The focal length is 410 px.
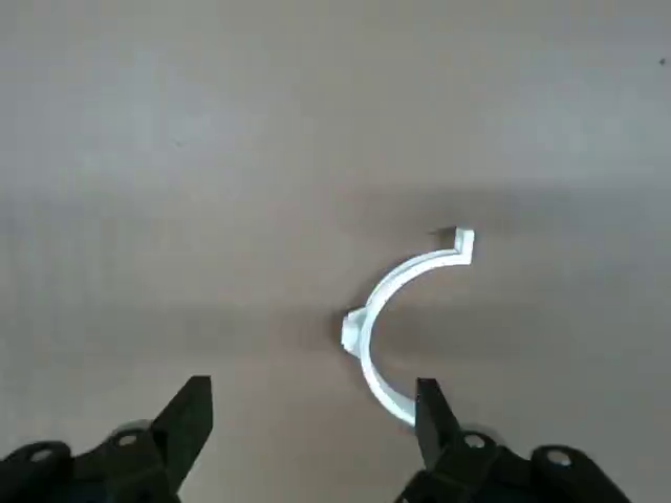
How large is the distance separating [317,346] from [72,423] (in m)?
0.19

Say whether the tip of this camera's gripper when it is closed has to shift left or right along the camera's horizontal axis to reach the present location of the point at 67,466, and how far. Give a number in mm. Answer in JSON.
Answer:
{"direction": "left", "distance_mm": 57}

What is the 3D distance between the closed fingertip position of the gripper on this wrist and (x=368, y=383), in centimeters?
12.4

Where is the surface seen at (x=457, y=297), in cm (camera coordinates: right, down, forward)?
(7.9, 2.6, 26.7)

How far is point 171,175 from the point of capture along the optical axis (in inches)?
10.04

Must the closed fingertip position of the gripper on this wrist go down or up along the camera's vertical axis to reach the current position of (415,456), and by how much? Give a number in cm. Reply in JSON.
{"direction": "down", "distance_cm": 9.2}

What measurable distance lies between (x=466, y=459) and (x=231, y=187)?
21.0cm

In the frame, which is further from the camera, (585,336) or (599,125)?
(585,336)

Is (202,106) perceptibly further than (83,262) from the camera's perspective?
No

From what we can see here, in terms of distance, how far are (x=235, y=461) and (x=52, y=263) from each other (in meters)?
0.19

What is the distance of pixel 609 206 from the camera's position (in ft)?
0.83

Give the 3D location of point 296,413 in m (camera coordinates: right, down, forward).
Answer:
(-0.029, 0.110, 0.285)

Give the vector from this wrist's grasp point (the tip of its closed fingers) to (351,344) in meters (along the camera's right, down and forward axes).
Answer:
(0.018, 0.007, 0.114)

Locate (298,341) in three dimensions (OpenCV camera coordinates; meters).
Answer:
(-0.026, 0.057, 0.275)

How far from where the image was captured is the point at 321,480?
29.5cm

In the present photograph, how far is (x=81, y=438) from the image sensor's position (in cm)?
29.2

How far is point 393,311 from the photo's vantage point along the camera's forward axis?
0.27 metres

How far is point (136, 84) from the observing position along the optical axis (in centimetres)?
24.5

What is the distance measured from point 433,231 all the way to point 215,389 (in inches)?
7.24

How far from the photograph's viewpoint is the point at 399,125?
0.810 feet

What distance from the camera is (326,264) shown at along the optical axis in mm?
265

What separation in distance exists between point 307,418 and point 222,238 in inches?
5.46

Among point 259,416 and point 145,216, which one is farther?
point 259,416

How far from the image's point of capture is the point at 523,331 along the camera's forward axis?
271 millimetres

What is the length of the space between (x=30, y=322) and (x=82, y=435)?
0.09 m
